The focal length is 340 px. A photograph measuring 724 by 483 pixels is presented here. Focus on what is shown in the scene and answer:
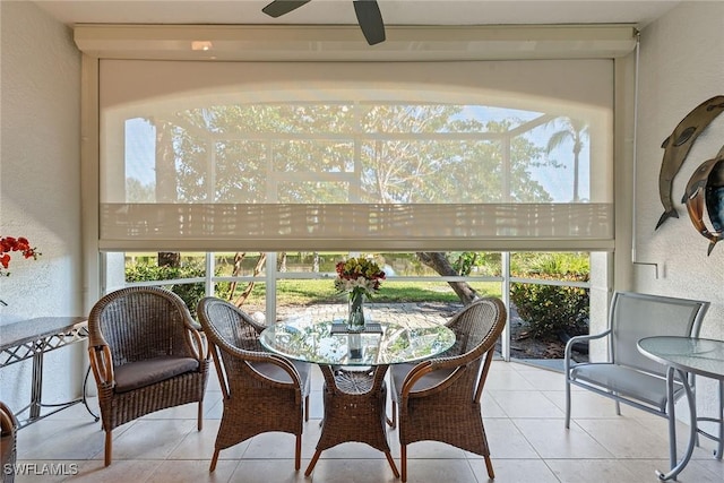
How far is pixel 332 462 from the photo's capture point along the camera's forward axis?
6.61 ft

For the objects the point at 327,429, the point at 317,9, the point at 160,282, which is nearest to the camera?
the point at 327,429

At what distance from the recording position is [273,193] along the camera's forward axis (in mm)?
2922

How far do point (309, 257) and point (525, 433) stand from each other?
2.23m

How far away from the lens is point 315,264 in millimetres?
3334

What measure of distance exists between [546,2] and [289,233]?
8.68 ft

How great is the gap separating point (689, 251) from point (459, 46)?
228 cm

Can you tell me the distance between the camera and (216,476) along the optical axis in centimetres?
190

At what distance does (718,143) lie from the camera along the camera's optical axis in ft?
7.32

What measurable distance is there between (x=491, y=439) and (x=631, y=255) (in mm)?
1970

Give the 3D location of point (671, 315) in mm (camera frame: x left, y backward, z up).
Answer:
(-2071, -2275, -492)

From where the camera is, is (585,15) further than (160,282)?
No

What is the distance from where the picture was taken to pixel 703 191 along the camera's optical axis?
2.21m

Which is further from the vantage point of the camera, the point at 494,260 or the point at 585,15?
the point at 494,260

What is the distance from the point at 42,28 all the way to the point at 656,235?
5.00 metres

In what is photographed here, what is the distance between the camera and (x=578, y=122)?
9.66 ft

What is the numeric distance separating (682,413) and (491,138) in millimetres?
2506

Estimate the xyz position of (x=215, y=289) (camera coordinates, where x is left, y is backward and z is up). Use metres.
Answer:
(1.49, -3.46, -0.48)

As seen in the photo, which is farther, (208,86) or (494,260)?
(494,260)

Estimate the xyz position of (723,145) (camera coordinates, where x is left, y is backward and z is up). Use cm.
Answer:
(-233, -219, 62)

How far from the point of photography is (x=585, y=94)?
2926 millimetres

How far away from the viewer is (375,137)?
2.95 metres

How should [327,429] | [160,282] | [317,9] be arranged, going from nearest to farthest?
[327,429] < [317,9] < [160,282]
